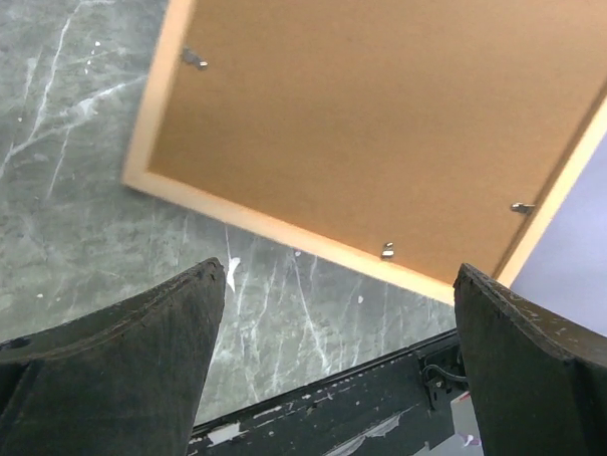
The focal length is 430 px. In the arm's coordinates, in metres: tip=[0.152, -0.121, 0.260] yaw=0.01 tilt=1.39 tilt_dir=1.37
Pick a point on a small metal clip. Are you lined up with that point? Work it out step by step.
Small metal clip: at (191, 58)
Going straight down, the gripper lands at: (84, 333)
Offset right in the picture ≈ -0.012 m, after correcting for the viewing angle (in raw pixels, the point is right of the landing spot)
Offset up in the picture ≈ 0.168 m
Picture right, in the arm's axes = (cos(yaw), sin(yaw)) = (cos(0.01), sin(0.01)) = (1.000, 0.010)
Picture up, in the arm's axes = (-sin(yaw), cos(yaw)) = (-0.010, 1.000)
Move = offset right × picture right + offset up × picture up = -0.012 × (1.000, 0.010) + 0.168 × (-0.010, 1.000) = (-0.014, 0.168) m
New position = tip + move = (0.152, -0.121) + (-0.014, 0.168) = (0.138, 0.047) m
Distance to move = √((-0.014)² + 0.168²) = 0.169 m
Lined up (within 0.02 m)? 0.169 ≥ 0.02, so no
